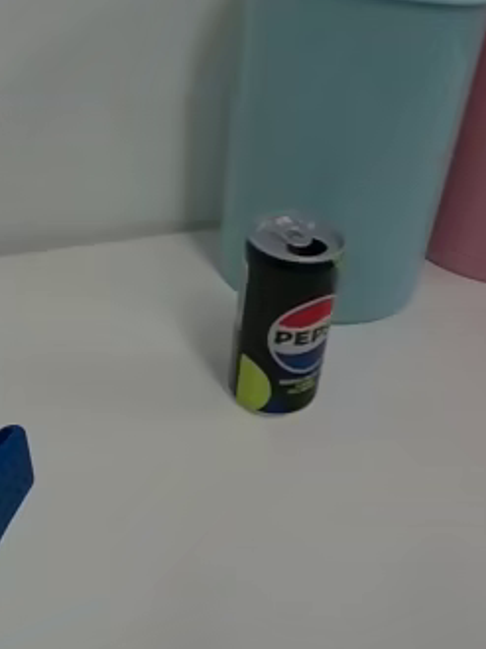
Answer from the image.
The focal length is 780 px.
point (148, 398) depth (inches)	17.3
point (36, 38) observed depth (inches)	19.0
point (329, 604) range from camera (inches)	13.0
